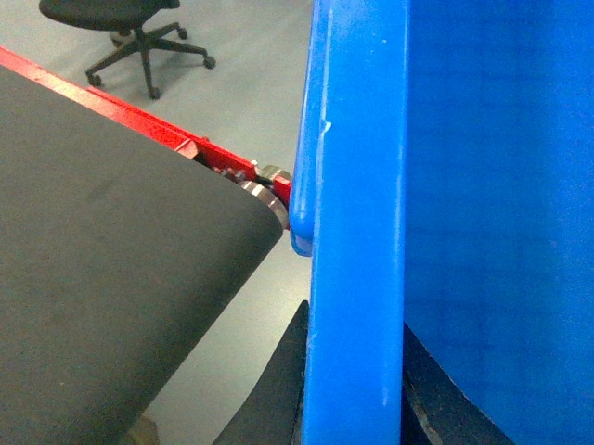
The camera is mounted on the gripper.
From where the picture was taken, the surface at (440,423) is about 6.6 cm away.
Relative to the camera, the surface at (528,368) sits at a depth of 20.0 cm.
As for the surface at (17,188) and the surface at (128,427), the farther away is the surface at (17,188).
